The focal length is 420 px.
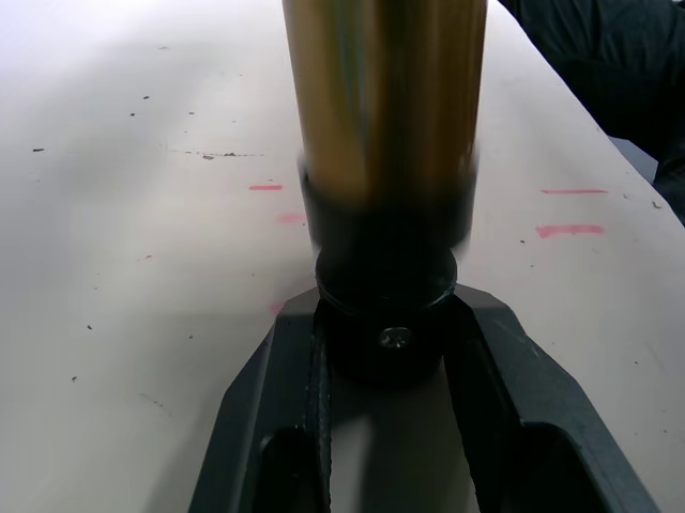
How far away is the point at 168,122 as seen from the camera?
0.566 feet

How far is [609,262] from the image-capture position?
0.401ft

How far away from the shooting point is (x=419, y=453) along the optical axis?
0.083 meters

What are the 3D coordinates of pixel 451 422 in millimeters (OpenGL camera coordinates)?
(22, -34, -86)

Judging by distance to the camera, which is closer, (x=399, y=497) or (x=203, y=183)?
(x=399, y=497)

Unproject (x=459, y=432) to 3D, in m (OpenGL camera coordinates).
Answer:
(0.023, -0.034, -0.082)

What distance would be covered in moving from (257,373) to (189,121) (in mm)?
140

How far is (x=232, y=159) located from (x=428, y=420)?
11.2 centimetres

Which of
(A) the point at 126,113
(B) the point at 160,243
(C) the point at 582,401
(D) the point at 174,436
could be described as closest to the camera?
(C) the point at 582,401

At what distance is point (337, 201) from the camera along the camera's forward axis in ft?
0.229

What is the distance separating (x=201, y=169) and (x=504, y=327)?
118 mm

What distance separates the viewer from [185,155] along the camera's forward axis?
15.6 centimetres

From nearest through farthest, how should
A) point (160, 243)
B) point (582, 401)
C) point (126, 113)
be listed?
point (582, 401)
point (160, 243)
point (126, 113)

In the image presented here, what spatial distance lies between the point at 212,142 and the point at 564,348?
0.137 metres

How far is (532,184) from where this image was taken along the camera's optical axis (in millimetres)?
149

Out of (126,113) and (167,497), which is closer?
(167,497)

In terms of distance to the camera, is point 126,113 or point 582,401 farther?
point 126,113

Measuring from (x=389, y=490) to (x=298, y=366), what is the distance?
0.112 ft

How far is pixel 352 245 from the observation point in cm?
7.3

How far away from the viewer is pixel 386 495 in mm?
78

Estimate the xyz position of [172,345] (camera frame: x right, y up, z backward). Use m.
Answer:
(-0.039, -0.020, -0.098)

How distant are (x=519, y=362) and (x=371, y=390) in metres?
0.035

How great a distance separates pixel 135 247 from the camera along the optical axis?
0.121 meters
